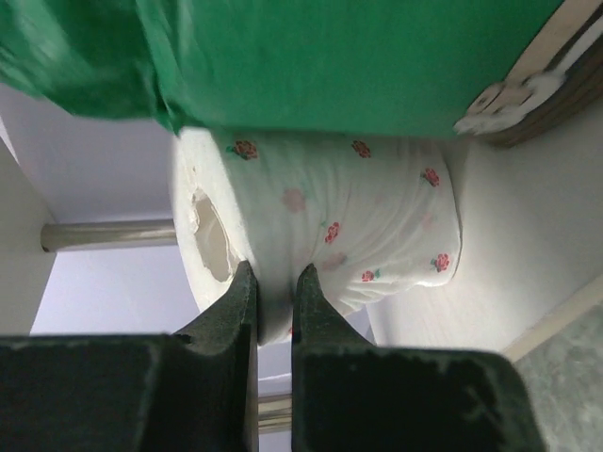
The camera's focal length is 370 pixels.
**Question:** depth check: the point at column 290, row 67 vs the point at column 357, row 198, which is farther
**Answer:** the point at column 357, row 198

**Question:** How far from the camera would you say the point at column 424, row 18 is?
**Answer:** 7.1 centimeters

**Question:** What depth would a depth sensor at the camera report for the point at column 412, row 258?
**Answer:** 16.2 centimeters

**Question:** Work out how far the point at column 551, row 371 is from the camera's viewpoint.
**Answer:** 20.6 centimeters

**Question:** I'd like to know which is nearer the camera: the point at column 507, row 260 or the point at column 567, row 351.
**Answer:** the point at column 507, row 260

